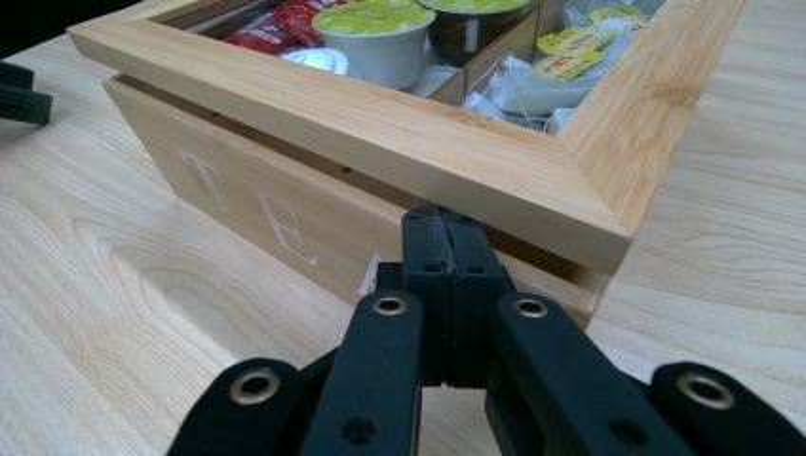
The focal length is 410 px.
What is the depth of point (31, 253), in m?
0.23
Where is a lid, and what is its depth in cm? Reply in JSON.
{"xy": [403, 19], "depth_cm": 16.9}
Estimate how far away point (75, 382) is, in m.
0.17
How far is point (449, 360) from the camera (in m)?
0.08
